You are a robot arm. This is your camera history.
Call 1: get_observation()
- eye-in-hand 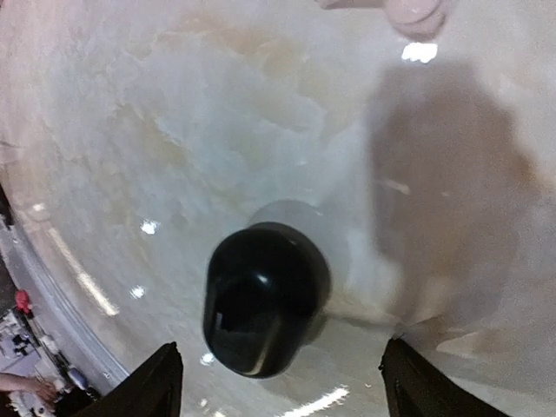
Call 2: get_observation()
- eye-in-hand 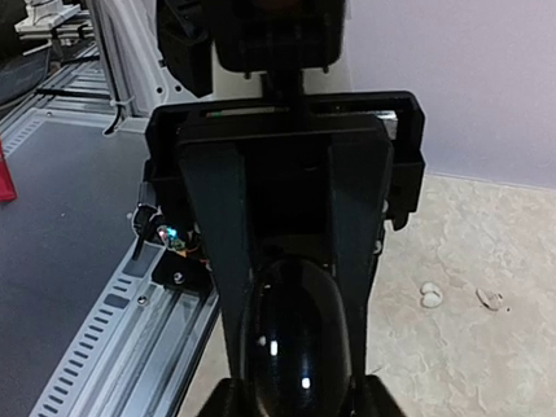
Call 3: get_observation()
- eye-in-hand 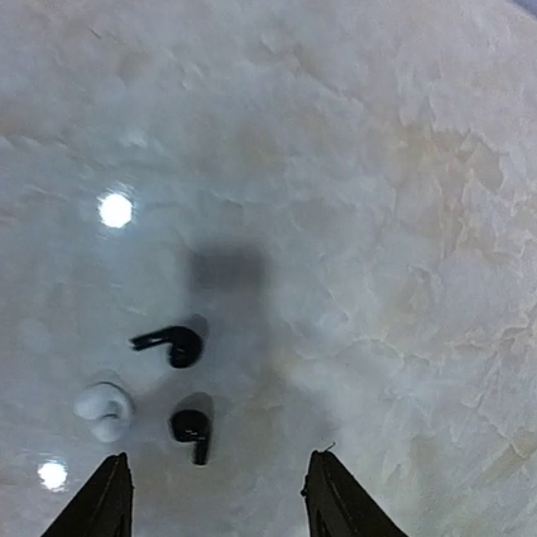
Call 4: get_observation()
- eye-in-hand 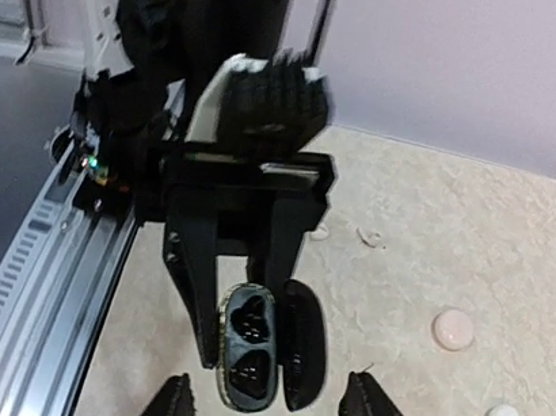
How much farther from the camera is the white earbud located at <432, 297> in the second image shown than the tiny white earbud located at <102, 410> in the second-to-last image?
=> 237 mm
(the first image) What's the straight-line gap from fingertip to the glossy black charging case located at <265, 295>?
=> 30 mm
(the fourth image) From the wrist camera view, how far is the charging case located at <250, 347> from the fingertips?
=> 79 mm
